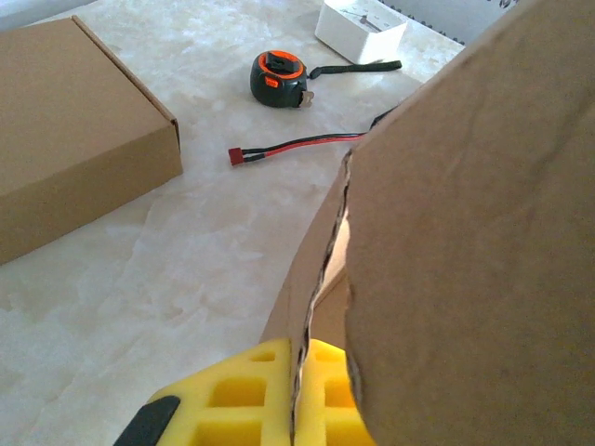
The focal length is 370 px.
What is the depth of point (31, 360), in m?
0.21
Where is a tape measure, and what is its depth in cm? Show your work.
Position in the image: (277, 76)
Edge pixels: (250, 78), (306, 78)
Apparent size = 306 - 250 = 56 px
True size ~ 5.4 cm
Distance from the camera = focal length * true size / apparent size = 370 * 5.4 / 56 = 35.7 cm
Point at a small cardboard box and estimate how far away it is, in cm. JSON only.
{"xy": [89, 141], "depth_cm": 24.1}
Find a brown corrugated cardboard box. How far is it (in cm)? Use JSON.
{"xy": [459, 267], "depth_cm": 5.0}
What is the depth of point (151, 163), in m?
0.27
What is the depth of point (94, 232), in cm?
26.1
